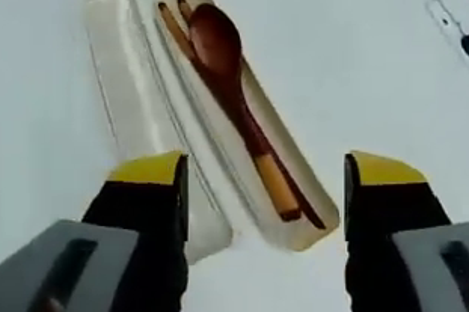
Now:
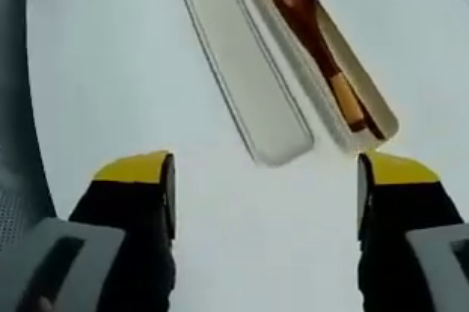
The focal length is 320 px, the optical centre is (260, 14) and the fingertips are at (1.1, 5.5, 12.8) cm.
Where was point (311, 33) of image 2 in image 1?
[234, 104]
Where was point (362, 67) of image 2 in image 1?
[294, 147]
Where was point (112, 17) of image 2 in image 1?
[15, 79]
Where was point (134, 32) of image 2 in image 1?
[36, 98]
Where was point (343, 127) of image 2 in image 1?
[272, 217]
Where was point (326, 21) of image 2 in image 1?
[254, 88]
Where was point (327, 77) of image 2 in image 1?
[254, 158]
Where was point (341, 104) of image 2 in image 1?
[270, 190]
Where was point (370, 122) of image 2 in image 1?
[307, 210]
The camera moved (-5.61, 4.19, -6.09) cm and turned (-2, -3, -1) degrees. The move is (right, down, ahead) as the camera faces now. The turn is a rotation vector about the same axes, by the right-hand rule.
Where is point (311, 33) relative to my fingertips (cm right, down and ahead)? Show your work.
In image 1: (234, 104)
Lens distortion: small
Corrected for the turn = (234, 104) rotated by (2, 3, 1) degrees = (250, 91)
Shift in x = 250 - 311 = -61 px
Pixels from centre = 250 - 260 = -10 px
Depth = (focal length × move right - pixels from centre × move ahead) / shift = (320 × (-5.61) - (-10) × (-6.09)) / (-61) = (-1795.2 - 60.9) / (-61) = -1856.1 / (-61) = 30.4 cm
Right of the camera = (x - centre x) × depth / focal length = (311 - 260) × 30.4 / 320 = 4.8 cm
Down from the camera = (y - centre y) × depth / focal length = (33 - 14) × 30.4 / 320 = 1.8 cm
From the fingertips = (right, down, depth) - fingertips = (4.8, 1.8, 30.4) - (1.1, 5.5, 12.8) = (3.7, -3.7, 17.6) cm
Between the fingers? no
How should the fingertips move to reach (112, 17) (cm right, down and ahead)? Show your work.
In image 1: (15, 79)
Lens distortion: too large to triangulate
Depth ≈ 27.7 cm
Right of the camera ≈ -13.9 cm
Down from the camera ≈ 0.3 cm
From the fingertips = (right, down, depth) - fingertips = (-13.9, 0.3, 27.7) - (1.1, 5.5, 12.8) = (-15.0, -5.2, 14.9) cm
Between the fingers? no
